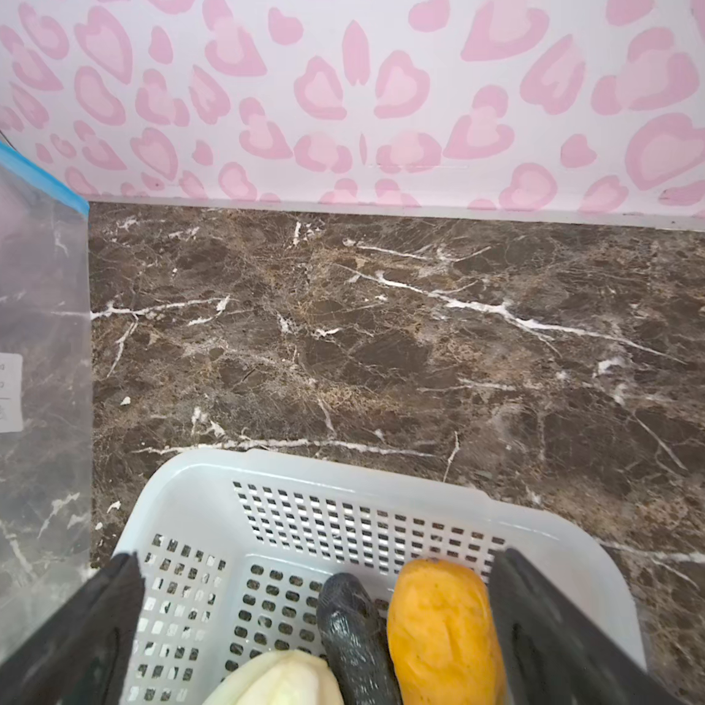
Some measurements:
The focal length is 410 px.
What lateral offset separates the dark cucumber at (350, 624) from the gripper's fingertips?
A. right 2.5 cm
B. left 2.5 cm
A
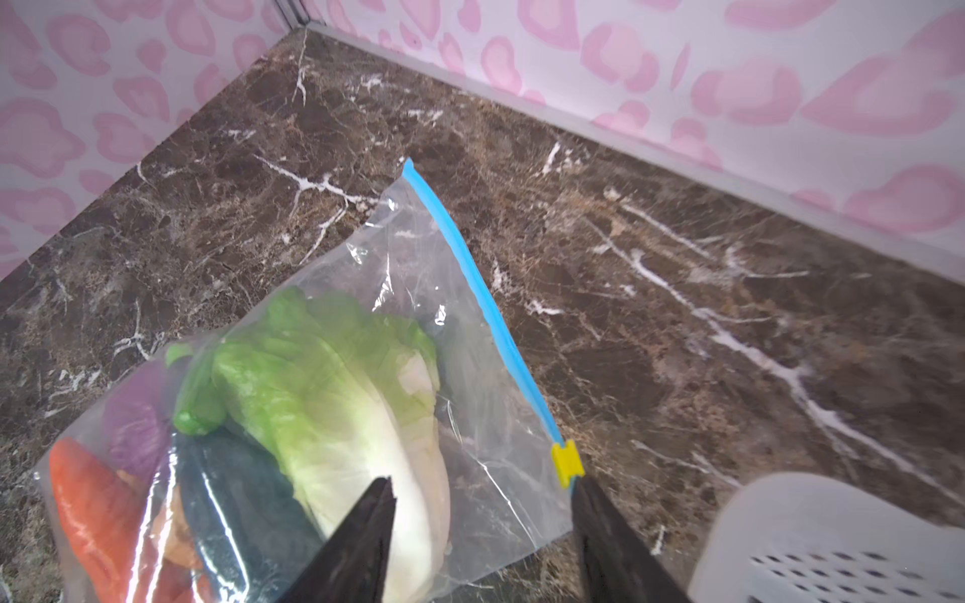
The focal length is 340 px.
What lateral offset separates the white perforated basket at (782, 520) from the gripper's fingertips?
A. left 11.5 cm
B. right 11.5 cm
B
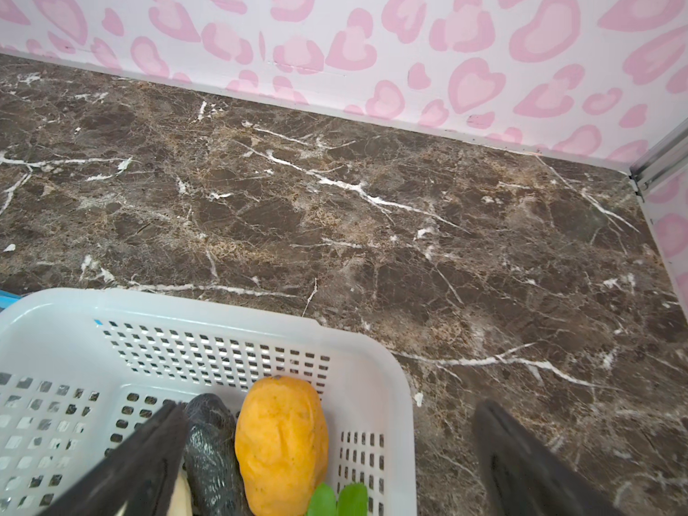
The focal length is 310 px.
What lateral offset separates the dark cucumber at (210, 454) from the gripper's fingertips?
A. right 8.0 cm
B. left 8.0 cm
B
